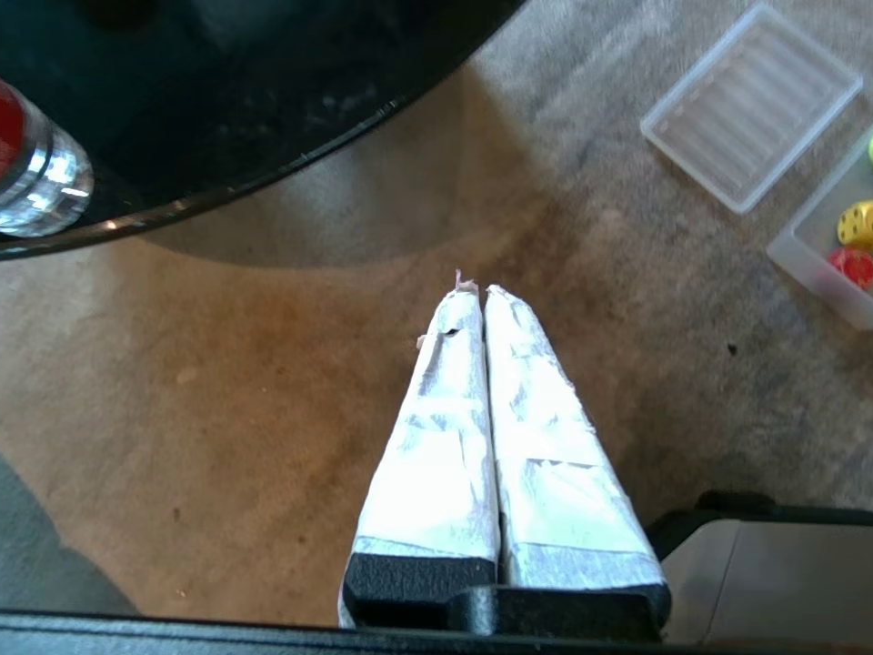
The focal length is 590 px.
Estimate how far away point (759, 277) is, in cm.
75.1
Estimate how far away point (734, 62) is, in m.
0.80
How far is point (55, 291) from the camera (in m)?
0.76
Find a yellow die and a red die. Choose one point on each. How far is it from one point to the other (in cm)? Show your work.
Yellow die: pixel (870, 228), depth ≈ 70.8 cm
Red die: pixel (849, 260), depth ≈ 70.1 cm
Difference in the image plane ≈ 5.1 cm
Depth difference = 70.8 - 70.1 = 0.7 cm
Distance = sqrt(difference in the image plane^2 + depth difference^2) = sqrt(5.1^2 + 0.7^2) = 5.1 cm
